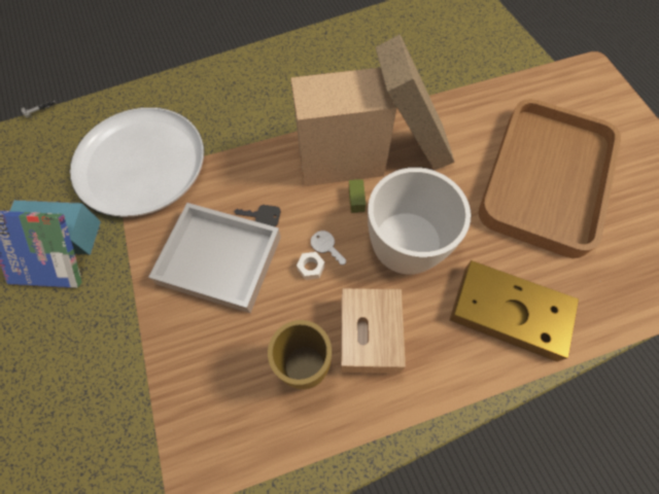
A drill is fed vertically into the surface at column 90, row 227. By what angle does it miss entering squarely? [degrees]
90

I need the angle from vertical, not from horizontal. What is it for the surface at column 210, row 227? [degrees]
90

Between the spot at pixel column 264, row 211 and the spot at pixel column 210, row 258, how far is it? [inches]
3.2

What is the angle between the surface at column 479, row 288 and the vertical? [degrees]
90

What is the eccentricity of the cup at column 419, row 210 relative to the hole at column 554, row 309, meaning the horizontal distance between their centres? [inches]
6.4

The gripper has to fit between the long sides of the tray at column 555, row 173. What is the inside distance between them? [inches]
4.5

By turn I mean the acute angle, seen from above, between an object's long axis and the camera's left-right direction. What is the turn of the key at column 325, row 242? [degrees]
57

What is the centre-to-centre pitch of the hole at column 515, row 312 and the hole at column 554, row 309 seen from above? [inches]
1.6

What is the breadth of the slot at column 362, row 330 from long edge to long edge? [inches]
0.4

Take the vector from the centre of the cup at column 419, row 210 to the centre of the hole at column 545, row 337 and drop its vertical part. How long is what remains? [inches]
6.6

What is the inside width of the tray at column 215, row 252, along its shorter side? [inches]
3.3

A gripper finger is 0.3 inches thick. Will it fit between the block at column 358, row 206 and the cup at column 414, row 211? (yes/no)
Yes

